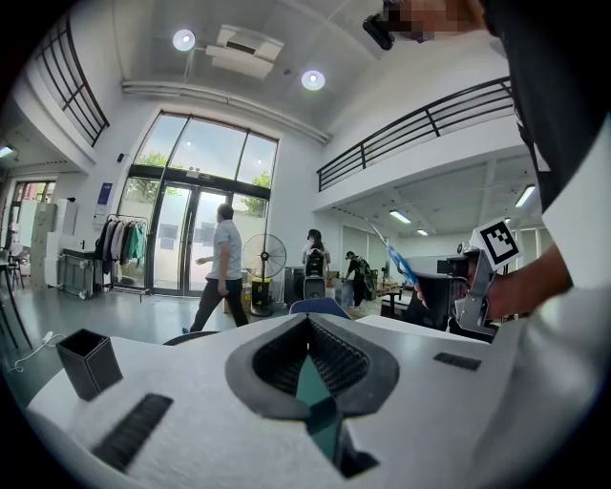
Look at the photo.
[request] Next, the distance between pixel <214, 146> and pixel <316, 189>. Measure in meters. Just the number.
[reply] 3.16
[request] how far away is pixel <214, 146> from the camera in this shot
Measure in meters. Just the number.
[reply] 2.99
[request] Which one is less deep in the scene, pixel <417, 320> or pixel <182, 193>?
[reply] pixel <417, 320>
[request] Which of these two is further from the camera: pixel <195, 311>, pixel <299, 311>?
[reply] pixel <195, 311>
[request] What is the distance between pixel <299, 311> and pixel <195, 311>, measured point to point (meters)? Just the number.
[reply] 2.50
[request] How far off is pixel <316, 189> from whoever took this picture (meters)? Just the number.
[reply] 4.31
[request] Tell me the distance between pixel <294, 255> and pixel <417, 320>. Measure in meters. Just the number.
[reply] 3.01
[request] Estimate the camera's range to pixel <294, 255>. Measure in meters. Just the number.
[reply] 3.78
